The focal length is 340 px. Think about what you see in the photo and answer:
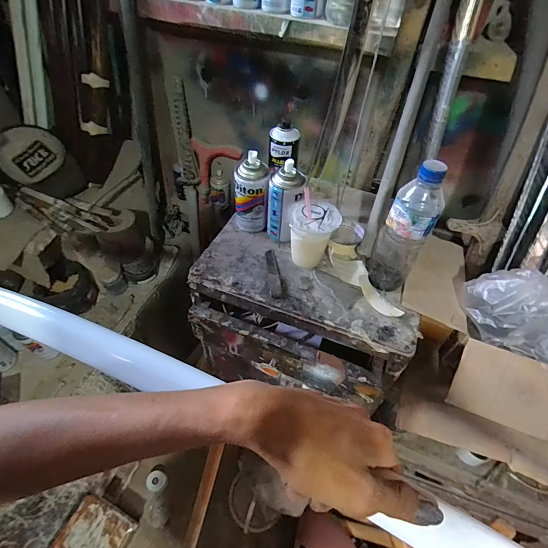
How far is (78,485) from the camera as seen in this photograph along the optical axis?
3.355 ft

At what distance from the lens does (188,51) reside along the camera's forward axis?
92.5cm

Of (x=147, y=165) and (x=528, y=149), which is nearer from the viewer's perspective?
(x=528, y=149)

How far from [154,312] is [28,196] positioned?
1.634 ft

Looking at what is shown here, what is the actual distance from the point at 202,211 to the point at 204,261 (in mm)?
594

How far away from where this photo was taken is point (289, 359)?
1.861 ft

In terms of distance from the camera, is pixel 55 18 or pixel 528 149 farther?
pixel 55 18

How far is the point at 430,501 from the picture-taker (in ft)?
0.696

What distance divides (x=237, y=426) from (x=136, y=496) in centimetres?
136.6

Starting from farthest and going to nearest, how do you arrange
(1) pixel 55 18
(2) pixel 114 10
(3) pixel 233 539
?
1. (3) pixel 233 539
2. (1) pixel 55 18
3. (2) pixel 114 10

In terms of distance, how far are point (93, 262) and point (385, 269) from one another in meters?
0.853

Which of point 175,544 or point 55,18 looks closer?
point 55,18

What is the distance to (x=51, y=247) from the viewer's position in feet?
2.837

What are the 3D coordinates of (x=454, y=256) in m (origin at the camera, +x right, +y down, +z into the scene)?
(0.356, -0.034, 0.661)

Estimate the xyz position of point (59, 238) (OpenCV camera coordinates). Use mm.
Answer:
(-562, -92, 883)

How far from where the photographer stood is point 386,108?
2.289 feet

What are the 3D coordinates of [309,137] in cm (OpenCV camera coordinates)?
(9.8, -38.1, 93.7)

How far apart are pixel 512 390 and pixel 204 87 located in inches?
40.17

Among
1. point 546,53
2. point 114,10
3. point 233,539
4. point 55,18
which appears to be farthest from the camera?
point 233,539

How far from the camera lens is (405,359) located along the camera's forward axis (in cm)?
52.3

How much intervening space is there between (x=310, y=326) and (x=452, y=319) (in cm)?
23.4

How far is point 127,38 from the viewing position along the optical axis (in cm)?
92.0

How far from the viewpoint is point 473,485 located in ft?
2.435
